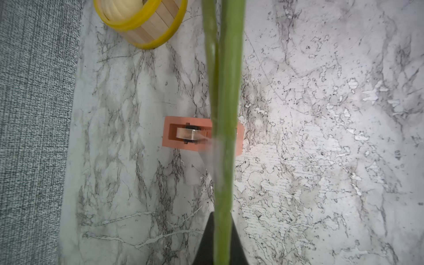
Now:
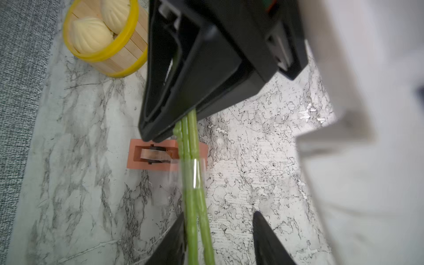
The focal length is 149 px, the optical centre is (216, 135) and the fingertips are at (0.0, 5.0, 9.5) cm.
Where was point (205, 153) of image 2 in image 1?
[241, 134]
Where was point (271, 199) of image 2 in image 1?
[316, 191]
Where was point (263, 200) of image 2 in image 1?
[306, 191]
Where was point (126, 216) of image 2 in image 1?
[159, 191]
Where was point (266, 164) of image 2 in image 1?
[313, 152]
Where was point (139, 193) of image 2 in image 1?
[171, 171]
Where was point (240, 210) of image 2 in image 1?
[278, 198]
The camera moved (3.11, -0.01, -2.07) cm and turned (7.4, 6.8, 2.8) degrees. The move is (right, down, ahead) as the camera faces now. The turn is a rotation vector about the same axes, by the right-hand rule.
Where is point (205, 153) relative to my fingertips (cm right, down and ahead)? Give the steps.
Same point in image 1: (241, 134)
Lens distortion: small
Corrected for the turn = (241, 134) rotated by (-7.4, -6.8, -2.8) degrees = (224, 152)
Shift in x = 224 − 205 = 19 px
Pixels from centre = 224 − 216 = 8 px
Depth = (focal length × move right − pixels from centre × move ahead) / shift = (149 × 3.11 − 8 × (-2.07)) / 19 = (463.39 − (-16.56)) / 19 = 479.95 / 19 = 25.3 cm
Right of the camera ≈ -1.8 cm
Down from the camera ≈ 2.9 cm
From the fingertips = (right, down, depth) − fingertips = (-1.8, 2.9, 25.3) − (0.0, 5.0, 9.5) = (-1.8, -2.1, 15.8) cm
Would the fingertips close on that exact spot? no
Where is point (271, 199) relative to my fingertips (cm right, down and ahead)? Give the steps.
Same point in image 1: (316, 191)
Lens distortion: small
Corrected for the turn = (316, 191) rotated by (-7.4, -6.8, -2.8) degrees = (300, 205)
Shift in x = 300 − 271 = 29 px
Pixels from centre = 300 − 216 = 84 px
Depth = (focal length × move right − pixels from centre × move ahead) / shift = (149 × 3.11 − 84 × (-2.07)) / 29 = (463.39 − (-173.88)) / 29 = 637.27 / 29 = 22.0 cm
Right of the camera ≈ 8.1 cm
Down from the camera ≈ 8.9 cm
From the fingertips = (right, down, depth) − fingertips = (8.1, 8.9, 22.0) − (0.0, 5.0, 9.5) = (8.1, 3.9, 12.5) cm
Would the fingertips close on that exact spot? no
